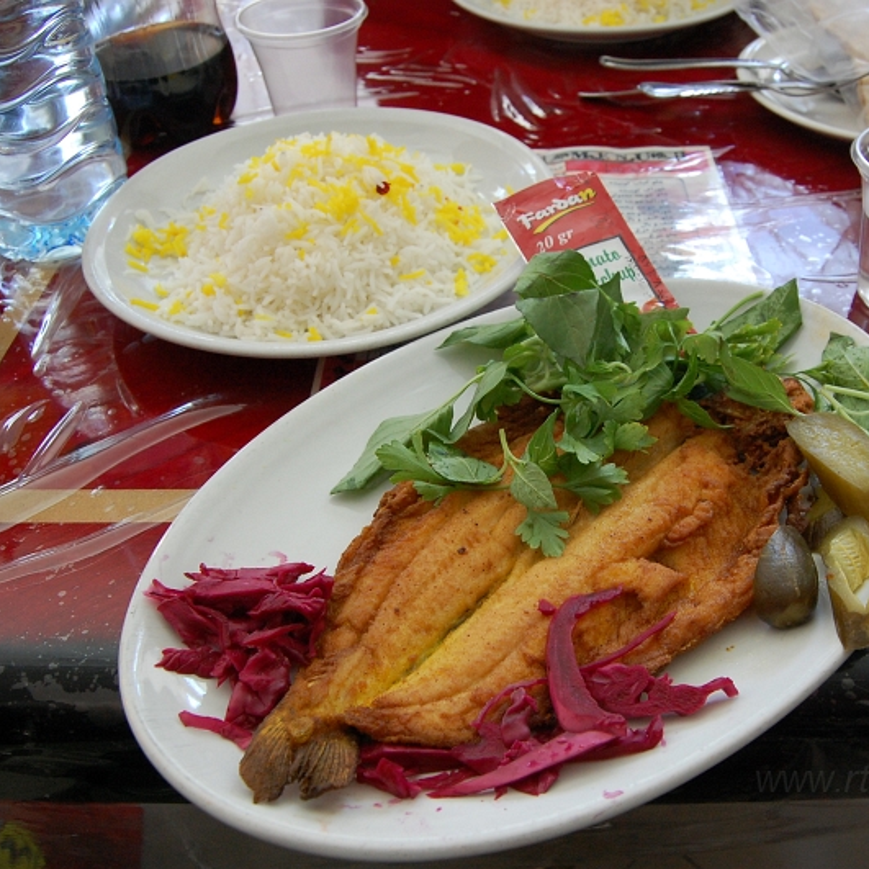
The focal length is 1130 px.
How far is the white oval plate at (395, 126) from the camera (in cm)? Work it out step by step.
Edge pixels: (81, 266), (517, 266)
Physical size ≈ 23.6 cm
Size in pixels = 517 − 81 = 436 px
Distance from the camera = focal length × physical size ÷ size in pixels = 1130 × 23.6 ÷ 436 = 61.2 cm
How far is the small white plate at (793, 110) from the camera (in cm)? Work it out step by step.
Edge pixels: (741, 52), (858, 136)
Physical size ≈ 8.4 cm
Size in pixels = √((858 − 741)² + (136 − 52)²) = 144 px
Distance from the camera = focal length × physical size ÷ size in pixels = 1130 × 8.4 ÷ 144 = 65.9 cm
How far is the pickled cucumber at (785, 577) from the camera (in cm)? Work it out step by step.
Edge pixels: (786, 524), (785, 630)
Physical size ≈ 3.4 cm
Size in pixels = √((786 − 785)² + (630 − 524)²) = 106 px
Distance from the camera = focal length × physical size ÷ size in pixels = 1130 × 3.4 ÷ 106 = 36.2 cm
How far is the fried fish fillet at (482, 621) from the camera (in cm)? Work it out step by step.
Edge pixels: (255, 799), (781, 423)
Physical size ≈ 21.9 cm
Size in pixels = √((781 − 255)² + (799 − 423)²) = 647 px
Distance from the camera = focal length × physical size ÷ size in pixels = 1130 × 21.9 ÷ 647 = 38.2 cm
